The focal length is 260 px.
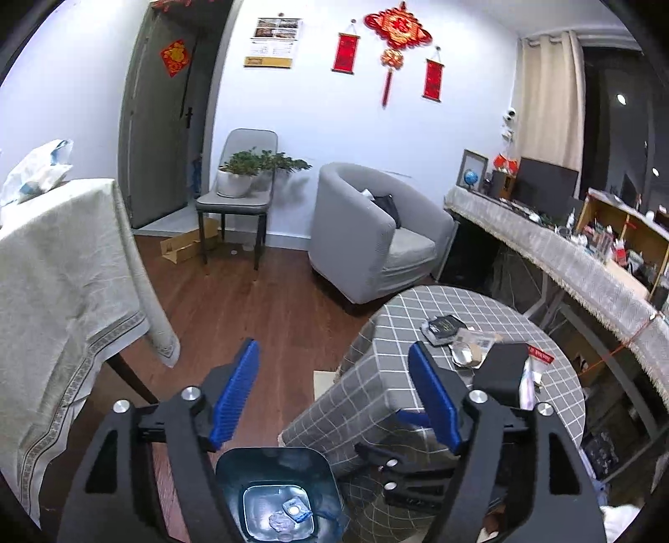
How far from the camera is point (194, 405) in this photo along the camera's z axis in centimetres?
7.3

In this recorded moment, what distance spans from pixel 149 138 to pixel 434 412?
99.78 inches

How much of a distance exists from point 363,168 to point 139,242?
1739mm

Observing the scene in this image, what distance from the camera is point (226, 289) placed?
1298 mm

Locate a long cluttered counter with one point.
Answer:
(586,250)

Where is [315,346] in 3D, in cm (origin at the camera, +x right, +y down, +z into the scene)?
(-7.1, 29.7, 106.6)

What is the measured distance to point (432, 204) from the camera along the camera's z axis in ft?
4.728

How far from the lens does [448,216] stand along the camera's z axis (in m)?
1.377

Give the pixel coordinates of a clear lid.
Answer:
[461, 355]

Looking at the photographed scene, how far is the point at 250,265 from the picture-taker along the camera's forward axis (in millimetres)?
1567

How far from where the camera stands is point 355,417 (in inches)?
14.21

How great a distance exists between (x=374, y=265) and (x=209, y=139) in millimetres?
1381

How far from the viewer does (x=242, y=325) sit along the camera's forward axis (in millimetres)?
1094

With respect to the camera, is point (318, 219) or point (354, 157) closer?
point (318, 219)

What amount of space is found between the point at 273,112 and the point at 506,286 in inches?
79.92

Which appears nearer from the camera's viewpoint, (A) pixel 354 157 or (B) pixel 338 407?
(B) pixel 338 407

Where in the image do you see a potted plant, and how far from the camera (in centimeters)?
[240,183], 127.0 centimeters

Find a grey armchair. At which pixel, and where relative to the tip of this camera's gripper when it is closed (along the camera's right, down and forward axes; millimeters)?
[376, 234], offset (175, -207, 889)

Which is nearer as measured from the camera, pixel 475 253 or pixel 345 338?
pixel 345 338

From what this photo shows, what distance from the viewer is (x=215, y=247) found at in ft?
5.517

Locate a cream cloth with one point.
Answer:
(54, 284)

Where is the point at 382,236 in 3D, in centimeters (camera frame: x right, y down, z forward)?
(20.1, -16.3, 101.3)

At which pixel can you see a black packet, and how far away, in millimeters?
(445, 328), 401 millimeters
